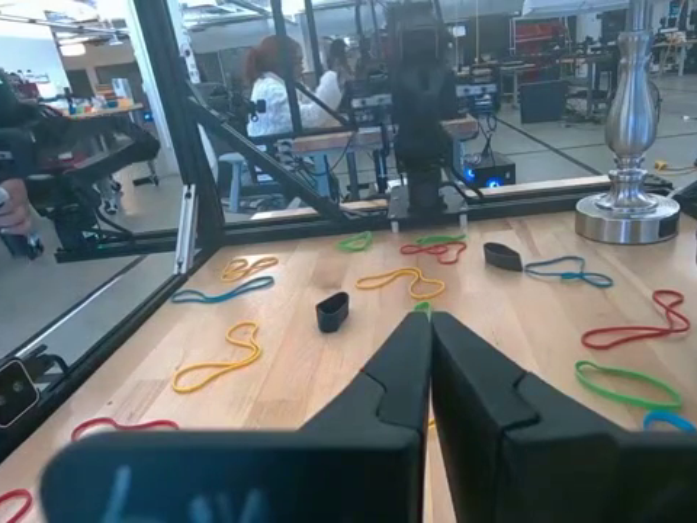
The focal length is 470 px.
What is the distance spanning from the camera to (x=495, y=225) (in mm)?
693

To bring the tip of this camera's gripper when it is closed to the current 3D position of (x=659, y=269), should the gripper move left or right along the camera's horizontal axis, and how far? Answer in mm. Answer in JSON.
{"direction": "right", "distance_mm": 322}

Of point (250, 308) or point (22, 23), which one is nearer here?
point (250, 308)

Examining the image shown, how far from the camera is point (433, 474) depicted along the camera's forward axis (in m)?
0.296

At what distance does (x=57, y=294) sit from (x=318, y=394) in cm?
334.0

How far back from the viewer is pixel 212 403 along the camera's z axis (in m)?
0.405

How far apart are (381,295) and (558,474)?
0.498m

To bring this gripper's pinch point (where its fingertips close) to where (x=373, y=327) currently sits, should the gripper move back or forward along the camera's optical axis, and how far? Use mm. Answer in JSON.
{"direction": "forward", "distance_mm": 370}

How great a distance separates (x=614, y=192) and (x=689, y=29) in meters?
5.238

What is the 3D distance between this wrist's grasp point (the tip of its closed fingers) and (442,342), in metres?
0.021

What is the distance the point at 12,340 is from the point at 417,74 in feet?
9.328

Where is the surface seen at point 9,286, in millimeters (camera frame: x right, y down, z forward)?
(-2331, 175, 3455)

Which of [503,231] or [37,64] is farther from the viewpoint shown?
[37,64]

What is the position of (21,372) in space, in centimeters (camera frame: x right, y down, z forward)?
(-27.3, 9.3, 41.9)

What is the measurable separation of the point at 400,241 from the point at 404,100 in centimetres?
21.9

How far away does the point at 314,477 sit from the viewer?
0.036m

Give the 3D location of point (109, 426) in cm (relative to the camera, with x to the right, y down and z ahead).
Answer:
(-19.2, 13.3, 40.0)

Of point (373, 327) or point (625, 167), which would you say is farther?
point (625, 167)

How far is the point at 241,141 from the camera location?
2.417 ft

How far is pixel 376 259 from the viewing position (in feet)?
2.128

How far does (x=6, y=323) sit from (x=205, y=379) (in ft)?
9.914

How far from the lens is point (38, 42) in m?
4.198

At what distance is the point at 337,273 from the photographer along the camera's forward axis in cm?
62.1

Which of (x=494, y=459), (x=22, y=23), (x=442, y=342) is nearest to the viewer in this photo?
(x=494, y=459)

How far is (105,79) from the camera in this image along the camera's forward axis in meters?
4.479

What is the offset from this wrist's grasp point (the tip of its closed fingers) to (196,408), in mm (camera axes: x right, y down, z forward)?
(-144, 104, 295)

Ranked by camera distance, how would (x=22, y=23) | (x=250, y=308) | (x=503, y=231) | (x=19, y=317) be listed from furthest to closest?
(x=22, y=23), (x=19, y=317), (x=503, y=231), (x=250, y=308)
